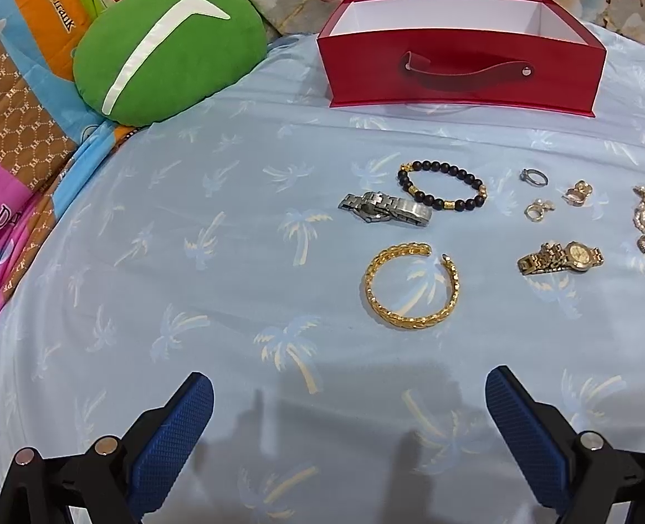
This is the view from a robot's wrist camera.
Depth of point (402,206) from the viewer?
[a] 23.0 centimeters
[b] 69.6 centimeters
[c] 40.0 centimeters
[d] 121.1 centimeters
[a] 23.0 centimeters
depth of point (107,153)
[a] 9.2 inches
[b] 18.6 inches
[b] 18.6 inches
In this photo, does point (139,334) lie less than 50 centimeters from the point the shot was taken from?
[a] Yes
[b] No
[a] Yes
